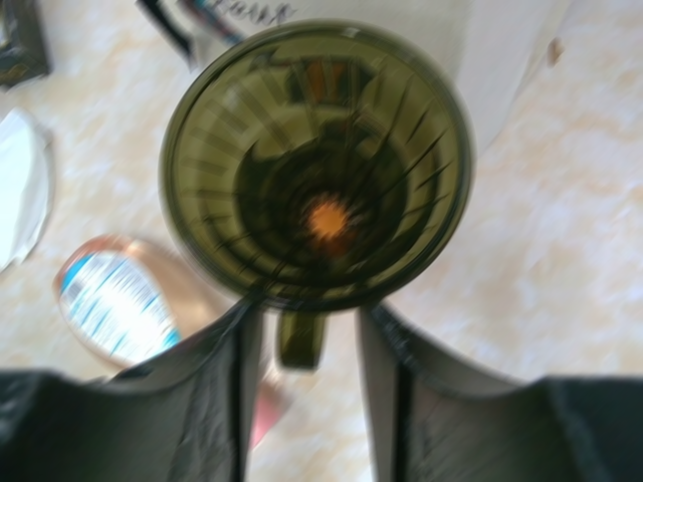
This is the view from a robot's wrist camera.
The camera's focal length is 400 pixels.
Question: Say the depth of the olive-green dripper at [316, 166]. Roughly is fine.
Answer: The camera sees the olive-green dripper at [316, 166] at a depth of 0.19 m.

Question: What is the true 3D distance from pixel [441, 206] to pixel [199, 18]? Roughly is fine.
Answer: Measured in 3D, the distance from pixel [441, 206] to pixel [199, 18] is 0.32 m.

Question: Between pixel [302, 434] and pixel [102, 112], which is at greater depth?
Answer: Between pixel [302, 434] and pixel [102, 112], the object deeper in the scene is pixel [102, 112].

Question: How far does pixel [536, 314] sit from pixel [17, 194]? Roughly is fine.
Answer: The distance separating pixel [17, 194] and pixel [536, 314] is roughly 0.46 m.

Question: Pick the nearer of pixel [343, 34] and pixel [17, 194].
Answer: Pixel [343, 34] and pixel [17, 194] differ in depth, and the closer of them is pixel [343, 34].

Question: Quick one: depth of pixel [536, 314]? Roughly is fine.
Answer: Pixel [536, 314] appears at a camera distance of 0.31 m.

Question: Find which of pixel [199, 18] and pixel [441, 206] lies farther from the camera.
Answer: Of pixel [199, 18] and pixel [441, 206], the one sitting further away is pixel [199, 18].

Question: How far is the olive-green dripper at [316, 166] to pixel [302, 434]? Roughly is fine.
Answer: Straight-line distance, the olive-green dripper at [316, 166] to pixel [302, 434]: 0.23 m.

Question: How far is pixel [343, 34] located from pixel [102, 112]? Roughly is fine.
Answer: Measured in 3D, the distance from pixel [343, 34] to pixel [102, 112] is 0.34 m.

